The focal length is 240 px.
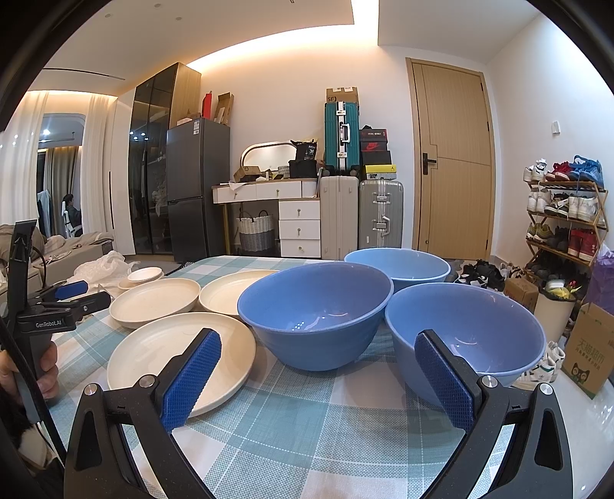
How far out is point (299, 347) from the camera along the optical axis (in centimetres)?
21.1

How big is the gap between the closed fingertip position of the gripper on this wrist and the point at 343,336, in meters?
0.083

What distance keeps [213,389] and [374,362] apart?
0.659 feet

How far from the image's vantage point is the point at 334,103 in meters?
1.866

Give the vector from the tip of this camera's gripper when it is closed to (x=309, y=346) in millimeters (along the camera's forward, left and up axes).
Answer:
(80, 9, -39)

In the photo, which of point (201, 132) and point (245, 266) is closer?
point (245, 266)

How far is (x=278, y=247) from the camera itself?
249.1 centimetres

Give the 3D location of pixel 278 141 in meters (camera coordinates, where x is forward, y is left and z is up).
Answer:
(2.415, 0.450, 1.417)

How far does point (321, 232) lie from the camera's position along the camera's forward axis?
2197 millimetres

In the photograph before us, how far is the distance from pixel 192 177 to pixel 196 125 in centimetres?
60.2

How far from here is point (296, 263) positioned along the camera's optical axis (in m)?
0.722

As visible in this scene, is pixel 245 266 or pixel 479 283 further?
pixel 479 283

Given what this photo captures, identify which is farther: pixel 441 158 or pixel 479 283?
pixel 441 158

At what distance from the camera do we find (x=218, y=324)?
34.4cm

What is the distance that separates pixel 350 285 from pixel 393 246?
6.104 ft

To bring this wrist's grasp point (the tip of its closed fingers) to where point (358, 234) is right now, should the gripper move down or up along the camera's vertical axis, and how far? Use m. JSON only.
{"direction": "up", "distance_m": 0.310}

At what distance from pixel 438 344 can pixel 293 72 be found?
3115 millimetres

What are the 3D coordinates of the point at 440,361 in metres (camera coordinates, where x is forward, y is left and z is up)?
(0.078, -0.049, -0.038)

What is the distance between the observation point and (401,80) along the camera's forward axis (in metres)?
1.966

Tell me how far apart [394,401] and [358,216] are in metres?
1.995

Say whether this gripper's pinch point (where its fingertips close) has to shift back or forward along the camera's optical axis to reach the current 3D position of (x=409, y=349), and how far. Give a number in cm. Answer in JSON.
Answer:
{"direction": "forward", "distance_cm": 4.0}

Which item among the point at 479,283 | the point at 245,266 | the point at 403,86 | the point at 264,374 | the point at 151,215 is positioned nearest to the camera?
the point at 264,374

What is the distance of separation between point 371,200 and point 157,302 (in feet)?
6.183

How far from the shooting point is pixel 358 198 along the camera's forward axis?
2041mm

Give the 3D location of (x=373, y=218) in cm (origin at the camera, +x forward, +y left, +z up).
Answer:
(203.4, -49.5, 40.5)

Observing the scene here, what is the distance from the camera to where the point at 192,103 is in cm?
227.8

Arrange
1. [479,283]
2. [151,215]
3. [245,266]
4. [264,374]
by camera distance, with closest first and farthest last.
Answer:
[264,374] < [245,266] < [479,283] < [151,215]
